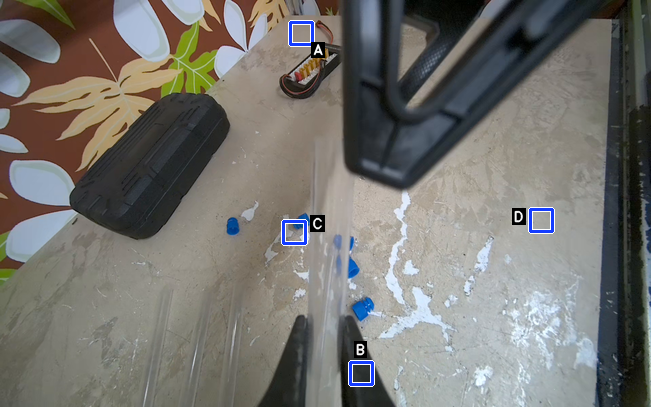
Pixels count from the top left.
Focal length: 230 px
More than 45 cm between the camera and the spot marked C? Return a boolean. false
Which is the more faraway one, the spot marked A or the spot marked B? the spot marked A
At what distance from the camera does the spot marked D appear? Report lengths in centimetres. 24.7 cm
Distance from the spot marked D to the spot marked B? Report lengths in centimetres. 29.3 cm
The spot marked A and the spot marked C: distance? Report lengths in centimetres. 53.8 cm
